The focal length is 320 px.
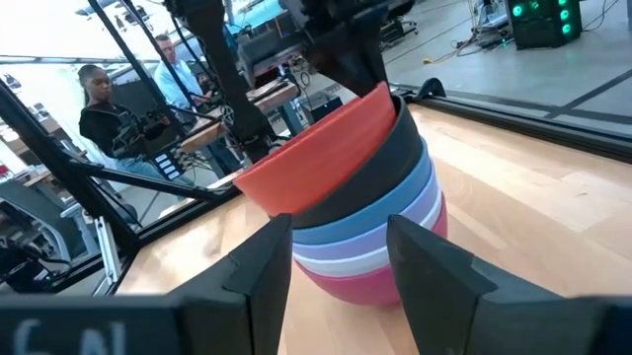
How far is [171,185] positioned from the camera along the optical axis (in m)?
0.728

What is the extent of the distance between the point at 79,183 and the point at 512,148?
0.801 m

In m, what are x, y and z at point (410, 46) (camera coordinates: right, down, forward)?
(1.439, -1.943, 4.738)

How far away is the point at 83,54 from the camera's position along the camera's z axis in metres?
3.535

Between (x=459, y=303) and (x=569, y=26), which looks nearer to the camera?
(x=459, y=303)

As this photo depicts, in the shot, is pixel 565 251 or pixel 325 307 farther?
pixel 325 307

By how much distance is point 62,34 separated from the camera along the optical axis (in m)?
3.426

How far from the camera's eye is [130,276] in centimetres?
63.1

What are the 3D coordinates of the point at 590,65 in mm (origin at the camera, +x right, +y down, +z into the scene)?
(2017, -808, 2288)

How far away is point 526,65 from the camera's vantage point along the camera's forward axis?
2772 mm

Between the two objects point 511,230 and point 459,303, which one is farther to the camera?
point 511,230

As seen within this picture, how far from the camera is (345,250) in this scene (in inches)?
8.77

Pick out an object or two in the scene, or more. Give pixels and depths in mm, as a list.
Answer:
- red-orange bowl (316, 148): 200 mm

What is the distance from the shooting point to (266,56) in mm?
249

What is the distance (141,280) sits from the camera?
0.594 metres

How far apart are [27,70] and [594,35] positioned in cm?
555.2

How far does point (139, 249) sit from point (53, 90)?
3910 millimetres

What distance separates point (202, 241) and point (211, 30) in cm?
38.5
